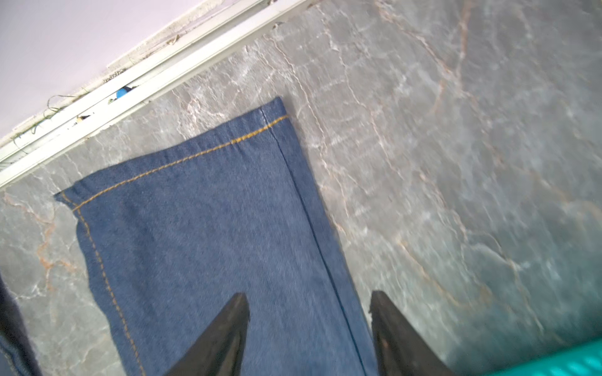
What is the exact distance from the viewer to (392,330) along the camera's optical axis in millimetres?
72

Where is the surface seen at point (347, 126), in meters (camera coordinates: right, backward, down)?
(0.030, -0.144, -0.037)

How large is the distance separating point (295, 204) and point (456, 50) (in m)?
0.145

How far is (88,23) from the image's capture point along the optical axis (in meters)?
0.155

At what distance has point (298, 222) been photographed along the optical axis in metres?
0.146

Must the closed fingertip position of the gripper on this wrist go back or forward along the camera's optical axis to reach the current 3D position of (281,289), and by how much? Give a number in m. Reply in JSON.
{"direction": "forward", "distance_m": 0.052}

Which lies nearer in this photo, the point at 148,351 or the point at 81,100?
the point at 148,351

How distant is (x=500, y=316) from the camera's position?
0.144m

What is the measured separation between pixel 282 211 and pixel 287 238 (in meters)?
0.018

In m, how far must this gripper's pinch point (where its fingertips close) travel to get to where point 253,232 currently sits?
0.066

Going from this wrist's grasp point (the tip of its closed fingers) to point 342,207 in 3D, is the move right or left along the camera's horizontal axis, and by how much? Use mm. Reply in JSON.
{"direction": "right", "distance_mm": 28}

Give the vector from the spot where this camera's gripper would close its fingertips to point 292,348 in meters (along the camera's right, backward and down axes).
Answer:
(-0.007, -0.053, 0.055)

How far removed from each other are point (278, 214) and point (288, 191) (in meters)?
0.016

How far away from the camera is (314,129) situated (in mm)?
145

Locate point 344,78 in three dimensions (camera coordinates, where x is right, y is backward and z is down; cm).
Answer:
(2.8, -14.4, -6.8)

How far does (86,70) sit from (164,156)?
4.94 inches

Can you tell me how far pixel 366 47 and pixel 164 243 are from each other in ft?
0.619

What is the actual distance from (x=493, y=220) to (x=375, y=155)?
0.089 meters

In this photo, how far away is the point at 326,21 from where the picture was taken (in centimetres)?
14.4

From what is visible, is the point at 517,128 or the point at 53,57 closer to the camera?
the point at 517,128

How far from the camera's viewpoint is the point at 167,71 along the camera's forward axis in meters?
0.193

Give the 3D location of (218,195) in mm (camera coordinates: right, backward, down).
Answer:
(-59, -147, 7)

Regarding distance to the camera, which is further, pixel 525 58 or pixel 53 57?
pixel 53 57

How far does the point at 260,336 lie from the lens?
147 mm

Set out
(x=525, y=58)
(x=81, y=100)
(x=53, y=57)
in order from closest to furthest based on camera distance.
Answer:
(x=525, y=58) → (x=53, y=57) → (x=81, y=100)

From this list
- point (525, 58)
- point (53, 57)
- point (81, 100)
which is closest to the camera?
point (525, 58)

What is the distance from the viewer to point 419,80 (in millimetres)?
143
